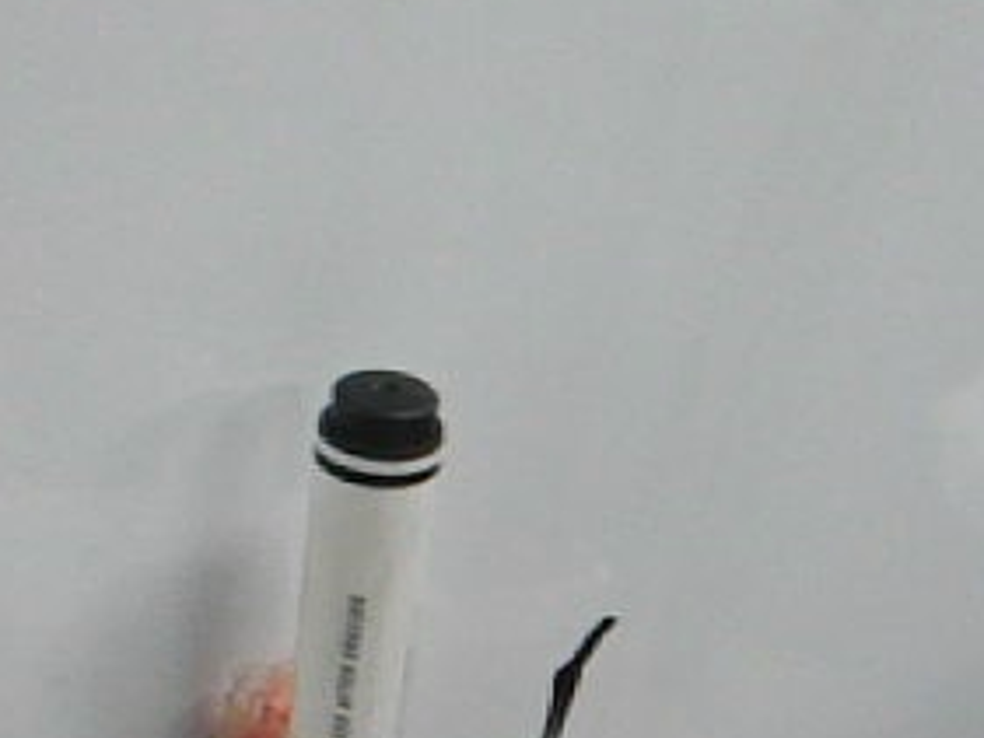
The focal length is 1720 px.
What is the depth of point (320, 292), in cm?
20.7
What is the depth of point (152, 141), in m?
0.182
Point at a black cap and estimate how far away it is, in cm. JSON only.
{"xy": [379, 414], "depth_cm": 19.9}
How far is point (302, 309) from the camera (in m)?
0.206
